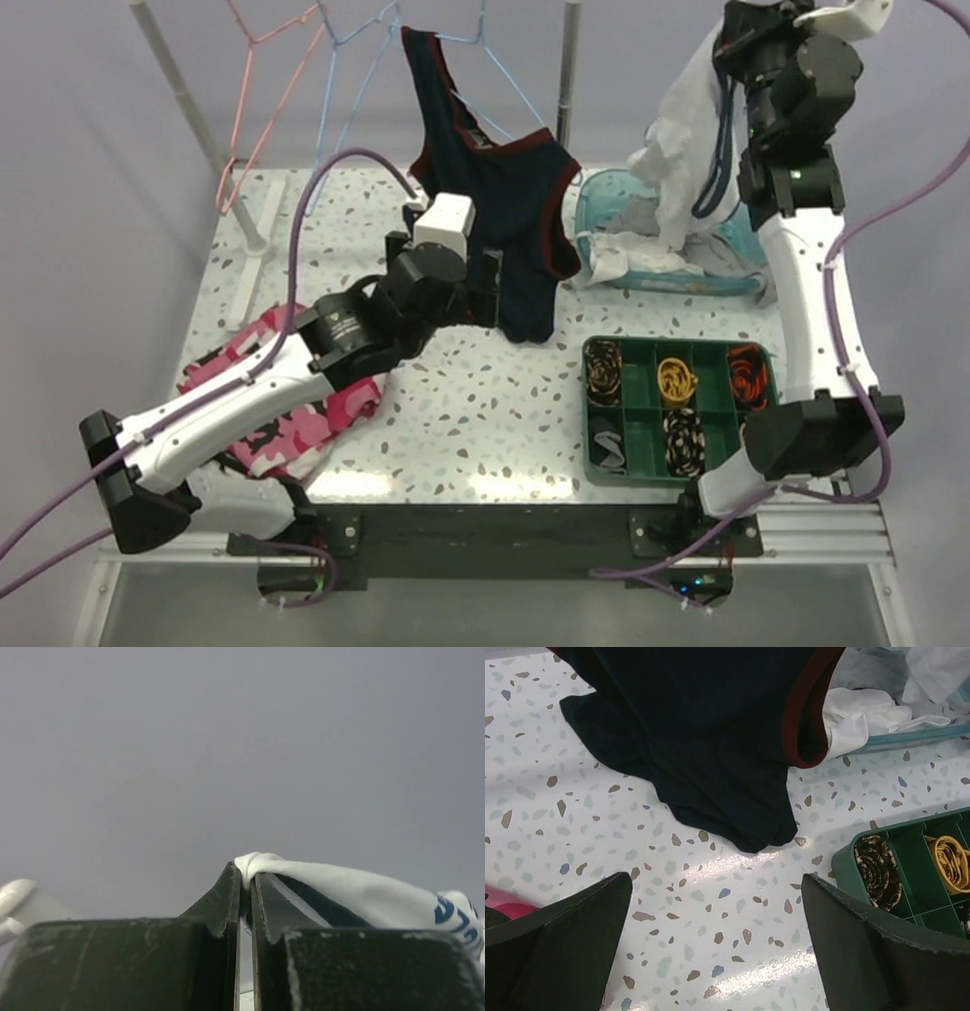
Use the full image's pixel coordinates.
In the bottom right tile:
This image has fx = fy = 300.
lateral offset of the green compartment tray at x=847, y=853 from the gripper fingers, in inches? Close to 6.2 in to the right.
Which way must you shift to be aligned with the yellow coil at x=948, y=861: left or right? Hmm, right.
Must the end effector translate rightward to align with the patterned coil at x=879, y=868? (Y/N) Y
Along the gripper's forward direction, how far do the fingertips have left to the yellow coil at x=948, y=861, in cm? 16.5 cm.
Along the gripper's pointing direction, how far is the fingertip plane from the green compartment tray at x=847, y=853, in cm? That'd be 15.0 cm.
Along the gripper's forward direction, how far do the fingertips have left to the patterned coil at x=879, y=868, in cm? About 14.7 cm, forward only.
